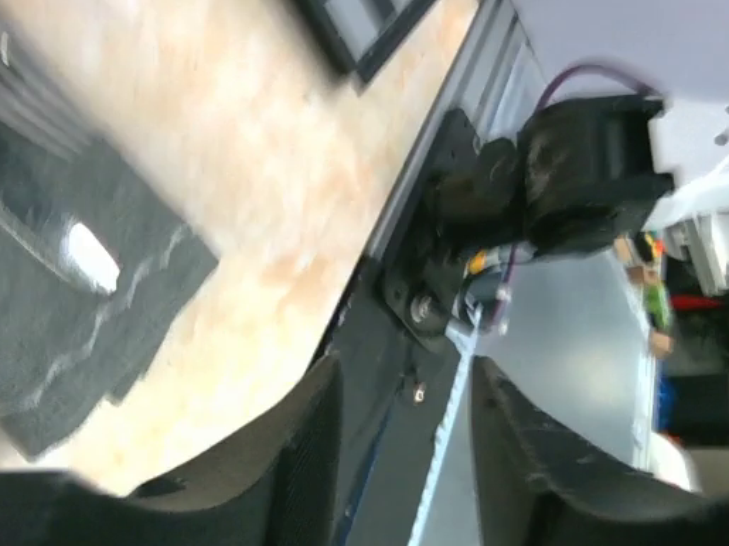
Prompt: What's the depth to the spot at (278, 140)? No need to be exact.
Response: 13 inches

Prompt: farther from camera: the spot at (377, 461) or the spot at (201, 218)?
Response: the spot at (377, 461)

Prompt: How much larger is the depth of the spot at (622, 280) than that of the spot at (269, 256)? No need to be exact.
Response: 18 inches

